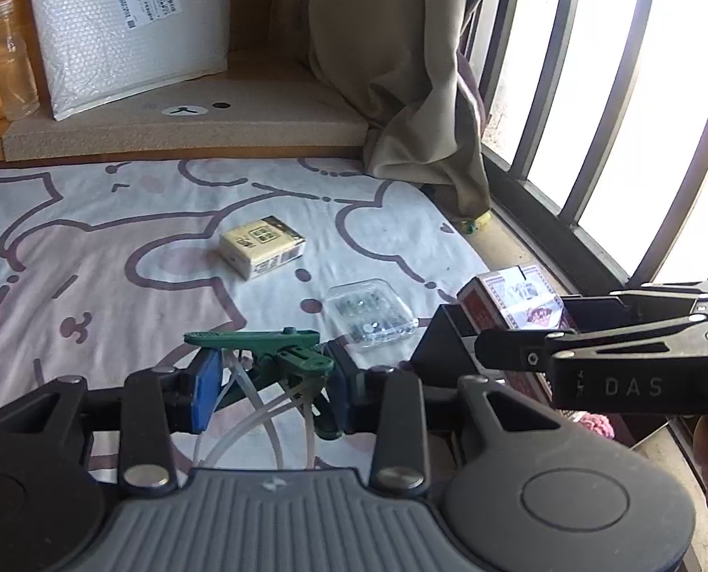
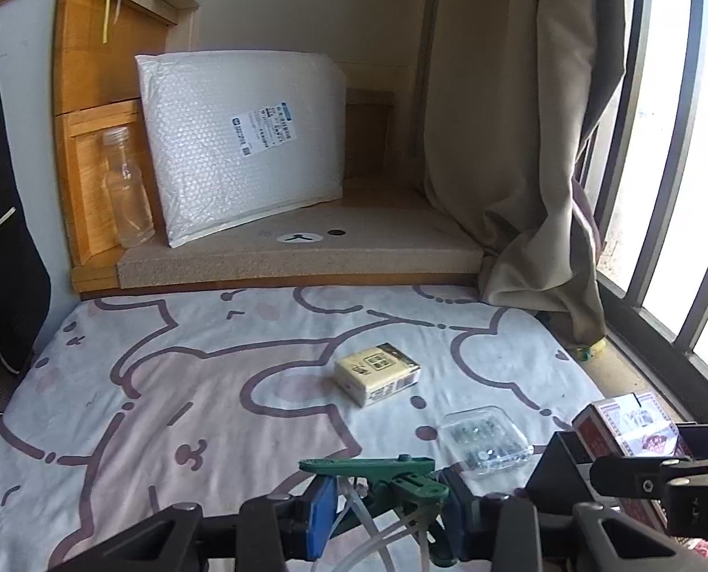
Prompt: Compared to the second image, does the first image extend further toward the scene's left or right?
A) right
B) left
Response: A

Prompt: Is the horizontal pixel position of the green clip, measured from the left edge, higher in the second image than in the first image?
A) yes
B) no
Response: A

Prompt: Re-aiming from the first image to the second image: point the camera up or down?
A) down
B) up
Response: B

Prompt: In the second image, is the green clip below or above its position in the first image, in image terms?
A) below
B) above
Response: A

